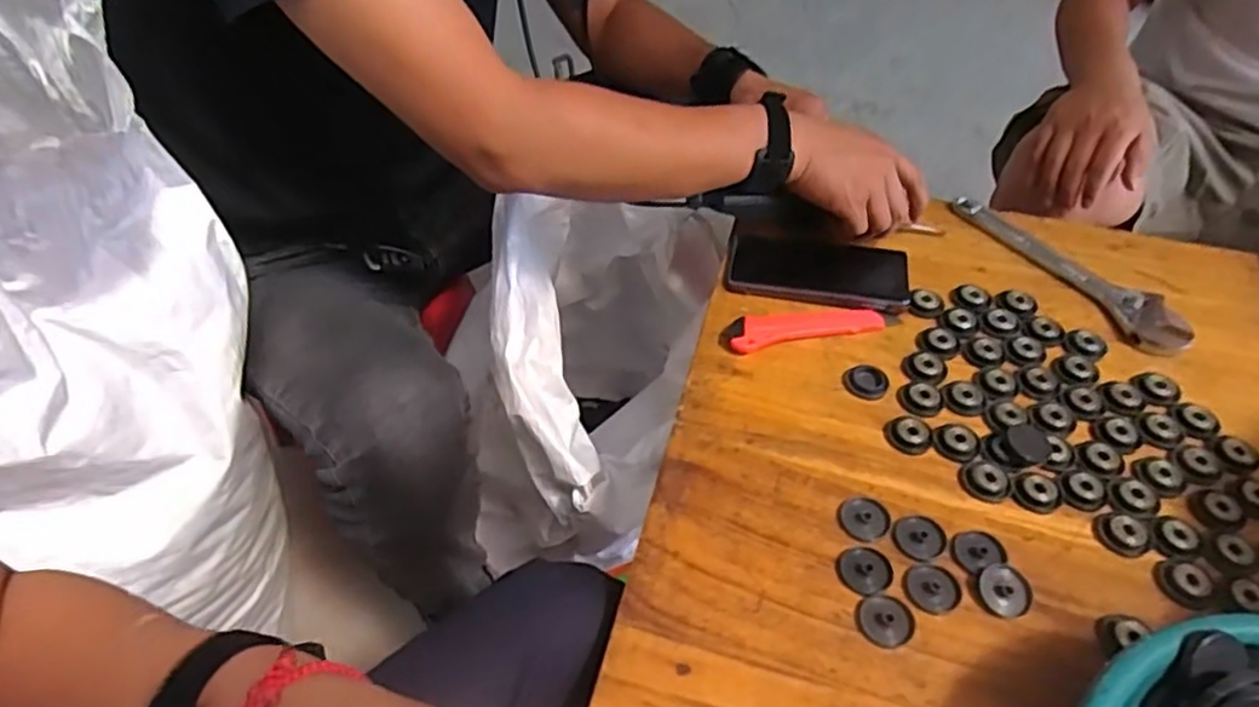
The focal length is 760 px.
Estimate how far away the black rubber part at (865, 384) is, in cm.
60.2
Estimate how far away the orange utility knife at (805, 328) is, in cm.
63.6
